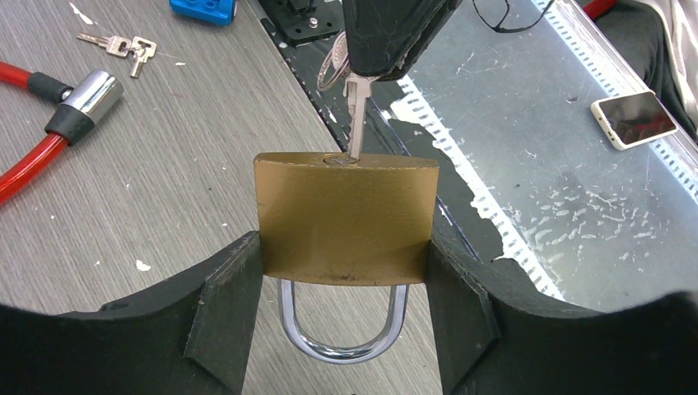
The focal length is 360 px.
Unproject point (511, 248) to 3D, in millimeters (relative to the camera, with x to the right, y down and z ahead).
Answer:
(167, 51, 365)

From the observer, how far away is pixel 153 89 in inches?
11.92

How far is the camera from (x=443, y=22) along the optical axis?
11.1cm

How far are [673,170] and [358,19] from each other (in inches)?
25.27

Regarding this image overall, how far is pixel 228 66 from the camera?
1.106ft

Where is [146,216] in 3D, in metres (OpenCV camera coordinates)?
(-0.150, 0.014, 0.263)

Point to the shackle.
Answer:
(342,341)

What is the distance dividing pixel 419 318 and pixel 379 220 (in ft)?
0.675

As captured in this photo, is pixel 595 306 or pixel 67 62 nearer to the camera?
pixel 67 62

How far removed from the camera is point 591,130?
495 millimetres

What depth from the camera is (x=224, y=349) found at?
100mm

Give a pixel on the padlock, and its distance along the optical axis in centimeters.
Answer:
(346, 218), 12.8 centimeters

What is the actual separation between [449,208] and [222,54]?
10.56 inches

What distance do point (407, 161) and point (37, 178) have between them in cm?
26.8

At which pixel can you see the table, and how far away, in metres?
[165, 189], 0.275 metres

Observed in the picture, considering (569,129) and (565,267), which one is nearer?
(565,267)

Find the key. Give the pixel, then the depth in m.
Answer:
(355, 115), 0.123 m

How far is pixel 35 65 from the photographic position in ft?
0.910

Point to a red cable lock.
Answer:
[53, 126]

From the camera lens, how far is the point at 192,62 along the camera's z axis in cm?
32.5

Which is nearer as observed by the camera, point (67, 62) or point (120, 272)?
point (120, 272)

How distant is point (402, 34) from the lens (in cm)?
10.1
